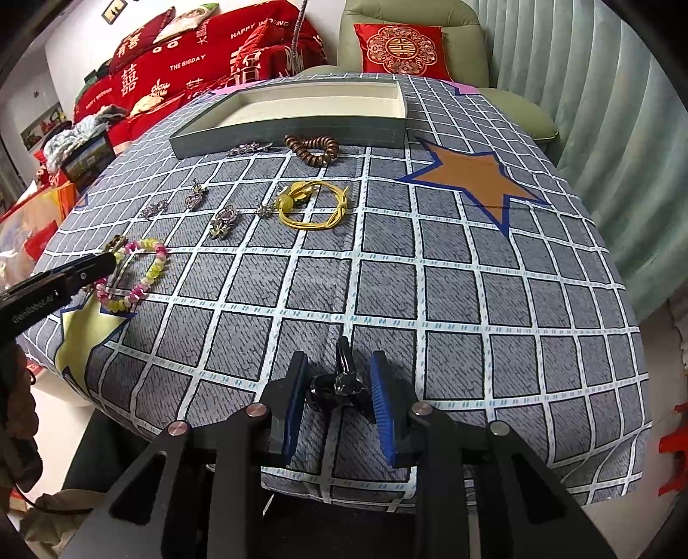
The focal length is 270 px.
How far does the camera sit from pixel (164, 214)? Reply in plain English. -> Seen from the camera, pixel (164, 214) lies at a depth of 212 millimetres.
What's nearer the camera in this picture, the black hair clip @ (342, 381) or pixel (401, 103)? Reply in plain English. -> Of pixel (401, 103) and the black hair clip @ (342, 381), the one nearer the lens is the black hair clip @ (342, 381).
How far away does pixel (166, 247) sit from the point where this was shot? Reply in plain English. -> The depth at pixel (166, 247) is 184 millimetres.
